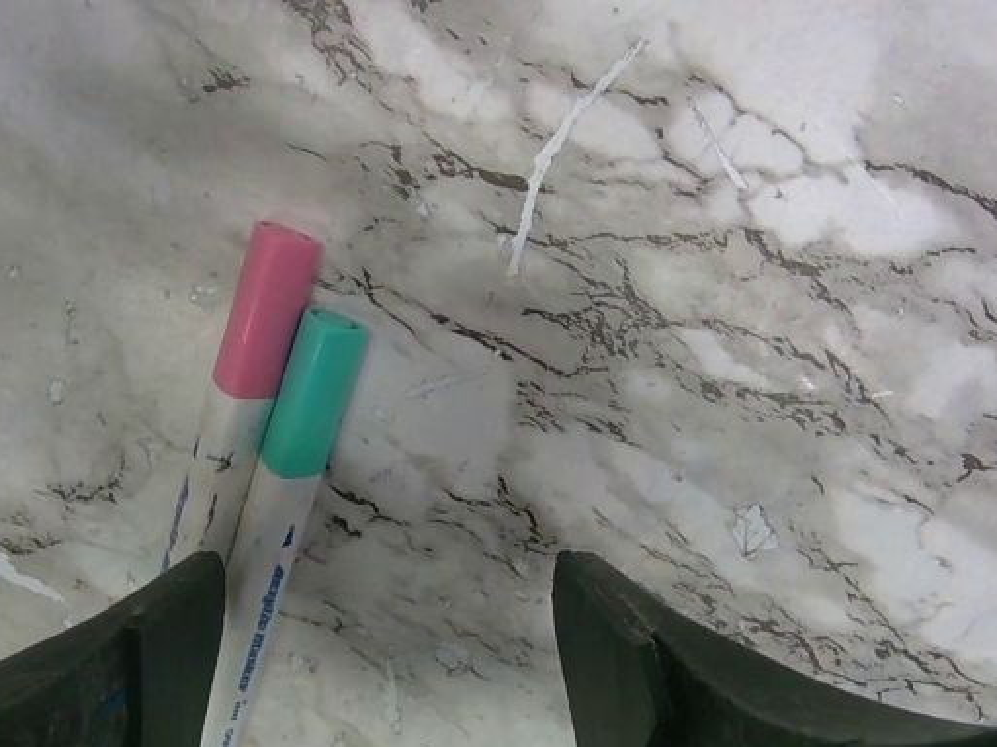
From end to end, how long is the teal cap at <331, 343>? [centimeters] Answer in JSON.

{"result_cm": 3}

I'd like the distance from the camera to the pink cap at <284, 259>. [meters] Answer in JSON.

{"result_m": 0.13}

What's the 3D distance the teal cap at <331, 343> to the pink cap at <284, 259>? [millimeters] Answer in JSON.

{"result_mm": 17}

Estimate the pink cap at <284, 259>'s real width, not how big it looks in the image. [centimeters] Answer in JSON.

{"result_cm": 1}

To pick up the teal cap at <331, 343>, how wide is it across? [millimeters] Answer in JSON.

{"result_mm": 12}

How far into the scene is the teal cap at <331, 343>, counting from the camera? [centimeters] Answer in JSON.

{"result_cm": 14}

